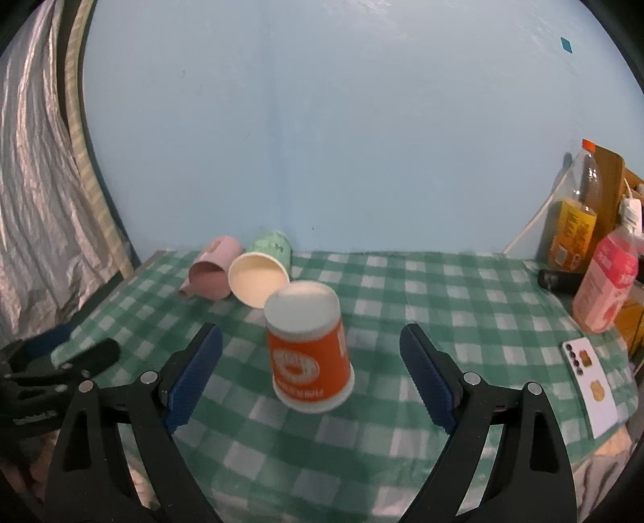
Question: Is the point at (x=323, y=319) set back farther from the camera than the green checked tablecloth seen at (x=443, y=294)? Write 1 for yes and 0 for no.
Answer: 0

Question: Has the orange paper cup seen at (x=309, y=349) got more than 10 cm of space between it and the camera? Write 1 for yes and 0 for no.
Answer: 1

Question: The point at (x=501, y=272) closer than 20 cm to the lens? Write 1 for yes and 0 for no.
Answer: 0

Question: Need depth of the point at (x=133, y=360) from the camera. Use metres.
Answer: 0.262

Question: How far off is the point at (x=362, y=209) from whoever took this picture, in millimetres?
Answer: 409

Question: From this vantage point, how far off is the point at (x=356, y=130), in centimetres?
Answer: 34.0

